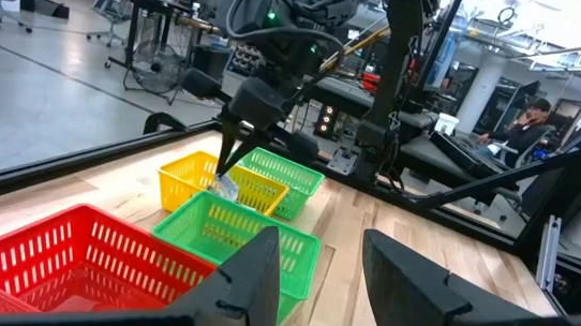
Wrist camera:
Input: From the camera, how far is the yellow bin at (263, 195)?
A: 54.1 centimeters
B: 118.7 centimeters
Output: A
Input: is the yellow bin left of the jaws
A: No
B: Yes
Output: B
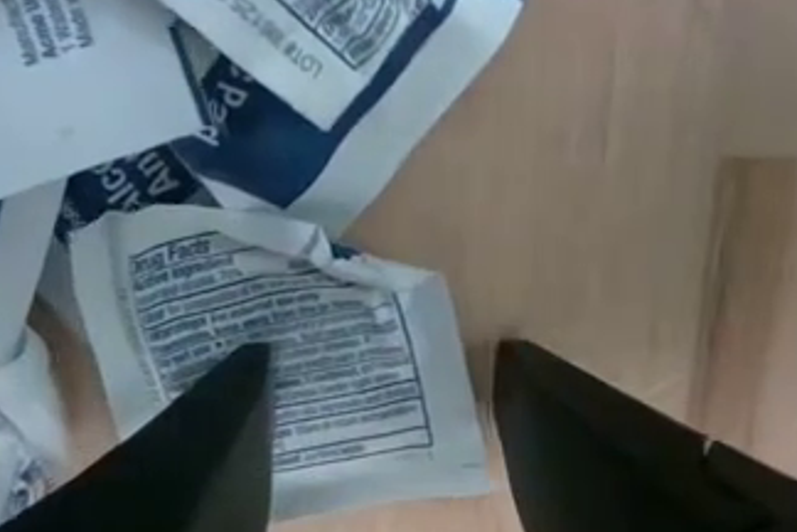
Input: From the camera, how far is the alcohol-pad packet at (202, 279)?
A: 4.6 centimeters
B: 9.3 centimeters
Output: B
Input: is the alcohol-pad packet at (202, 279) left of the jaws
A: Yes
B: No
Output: A
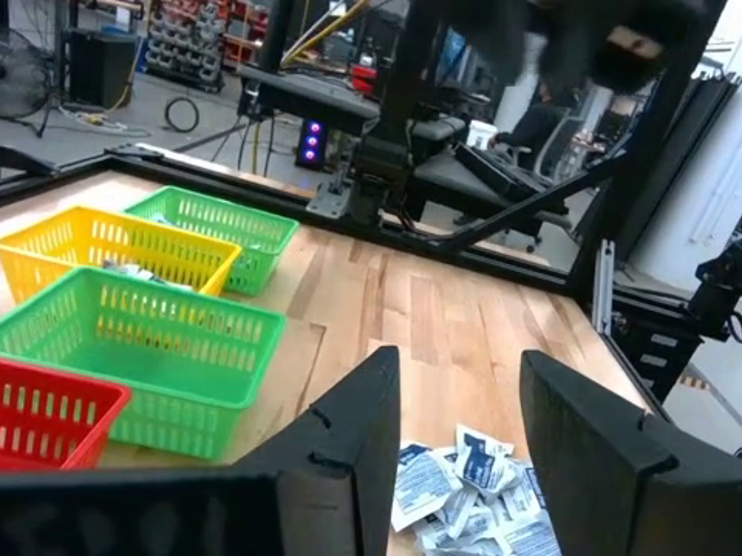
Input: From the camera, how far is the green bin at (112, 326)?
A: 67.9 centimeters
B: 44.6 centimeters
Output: B
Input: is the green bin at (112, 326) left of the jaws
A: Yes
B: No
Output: A
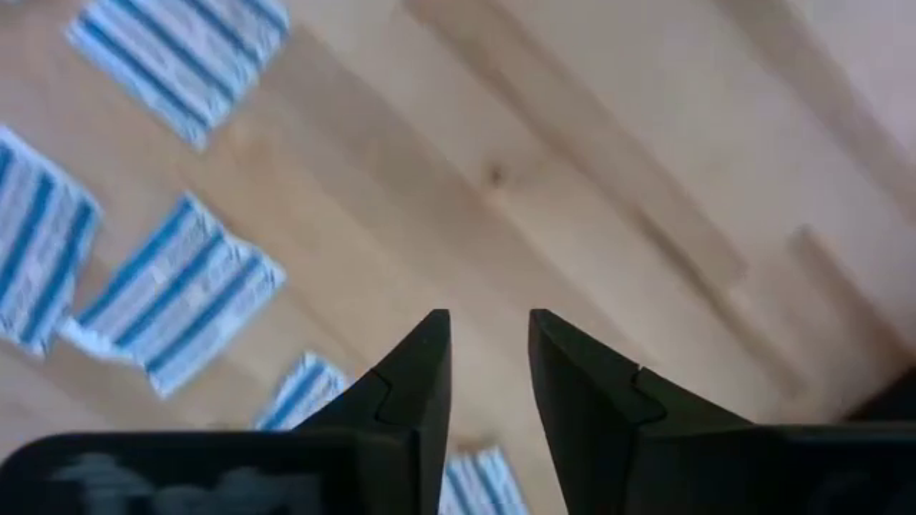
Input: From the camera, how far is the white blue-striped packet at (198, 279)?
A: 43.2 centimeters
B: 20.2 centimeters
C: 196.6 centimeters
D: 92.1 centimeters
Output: B
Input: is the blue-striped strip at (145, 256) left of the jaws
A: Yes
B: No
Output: A
